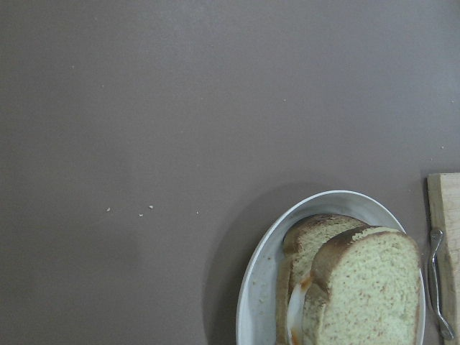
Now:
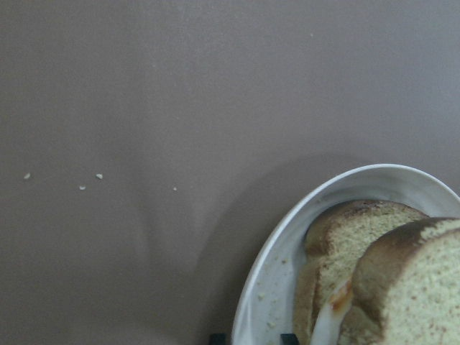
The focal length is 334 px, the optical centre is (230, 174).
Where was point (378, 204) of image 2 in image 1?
[331, 217]
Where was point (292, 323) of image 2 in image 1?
[275, 299]
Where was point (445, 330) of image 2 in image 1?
[369, 296]
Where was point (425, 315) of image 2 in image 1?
[356, 287]
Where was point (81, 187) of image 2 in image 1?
[140, 215]
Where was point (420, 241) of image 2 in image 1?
[351, 241]
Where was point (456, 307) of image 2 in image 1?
[377, 282]
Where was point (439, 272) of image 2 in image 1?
[364, 260]
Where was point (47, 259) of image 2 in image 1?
[122, 260]
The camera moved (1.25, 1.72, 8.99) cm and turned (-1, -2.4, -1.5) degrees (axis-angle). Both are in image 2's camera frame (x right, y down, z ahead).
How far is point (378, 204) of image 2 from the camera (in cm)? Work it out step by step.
Same point in image 1: (331, 217)
Lens distortion: small
Without the rotation = (331, 217) rotated by (1, 2.4, 1.5) degrees = (345, 214)
Disparity in x = 345 − 378 = -33 px
Pixels from centre = 345 − 230 = 115 px
Depth = (focal length × move right − pixels from centre × move ahead) ÷ disparity = (334 × 1.25 − 115 × 8.99) ÷ (-33) = (417.5 − 1033.85) ÷ (-33) = -616.35 ÷ (-33) = 18.7 cm
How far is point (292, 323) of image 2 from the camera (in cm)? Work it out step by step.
Same point in image 1: (275, 299)
Lens distortion: small
Without the rotation = (275, 299) rotated by (1, 2.4, 1.5) degrees = (286, 294)
Disparity in y = 294 − 323 = -29 px
Pixels from centre = 294 − 174 = 120 px
Depth = (focal length × move down − pixels from centre × move ahead) ÷ disparity = (334 × 1.72 − 120 × 8.99) ÷ (-29) = (574.48 − 1078.8) ÷ (-29) = -504.32 ÷ (-29) = 17.4 cm
